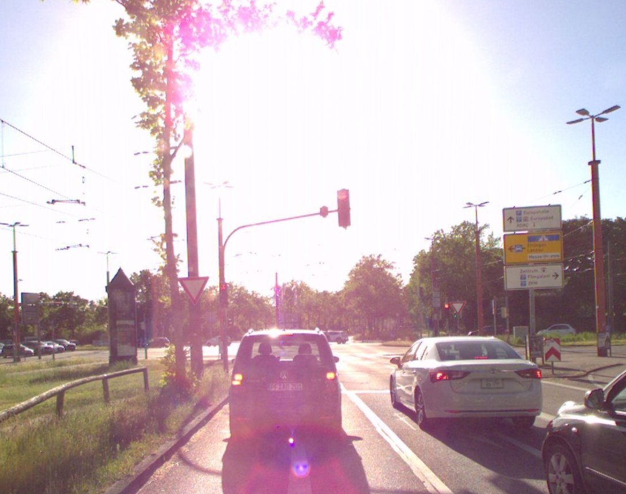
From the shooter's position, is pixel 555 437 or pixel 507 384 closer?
pixel 555 437

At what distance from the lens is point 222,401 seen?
456 inches

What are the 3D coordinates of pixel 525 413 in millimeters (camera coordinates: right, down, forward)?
(3042, 2383, 8046)

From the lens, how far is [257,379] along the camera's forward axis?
788 cm

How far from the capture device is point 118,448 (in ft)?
20.7

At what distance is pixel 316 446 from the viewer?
7.44 m

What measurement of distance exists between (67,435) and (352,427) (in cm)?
403

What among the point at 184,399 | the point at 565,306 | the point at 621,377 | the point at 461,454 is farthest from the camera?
the point at 565,306

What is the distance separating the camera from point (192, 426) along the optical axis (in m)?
8.29

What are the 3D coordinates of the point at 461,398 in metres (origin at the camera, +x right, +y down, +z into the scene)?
(2.13, 2.18, 8.08)

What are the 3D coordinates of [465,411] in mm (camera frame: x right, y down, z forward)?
(2186, 2373, 8028)

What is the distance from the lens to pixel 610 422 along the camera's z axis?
4.03 m

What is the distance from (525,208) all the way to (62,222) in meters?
18.5

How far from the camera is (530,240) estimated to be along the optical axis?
23.0 m

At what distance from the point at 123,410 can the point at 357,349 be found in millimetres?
38585

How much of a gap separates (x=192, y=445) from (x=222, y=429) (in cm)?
132

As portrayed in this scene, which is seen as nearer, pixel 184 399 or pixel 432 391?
pixel 432 391

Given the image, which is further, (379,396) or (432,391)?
(379,396)

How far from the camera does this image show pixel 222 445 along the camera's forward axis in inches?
293

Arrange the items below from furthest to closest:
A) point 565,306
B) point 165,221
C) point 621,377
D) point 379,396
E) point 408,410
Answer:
point 565,306
point 379,396
point 165,221
point 408,410
point 621,377

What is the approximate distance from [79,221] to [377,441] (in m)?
18.2

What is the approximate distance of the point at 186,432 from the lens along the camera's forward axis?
7781mm

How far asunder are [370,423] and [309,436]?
5.23ft
